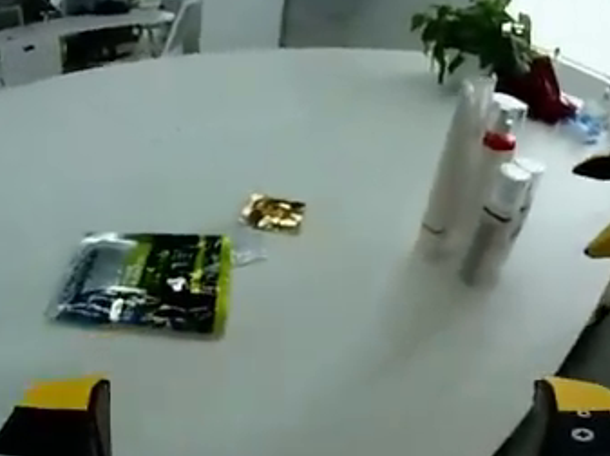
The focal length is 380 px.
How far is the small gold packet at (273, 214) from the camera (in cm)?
42.4
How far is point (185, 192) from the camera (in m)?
0.434
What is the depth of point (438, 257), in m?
0.389
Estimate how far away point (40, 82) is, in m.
0.795
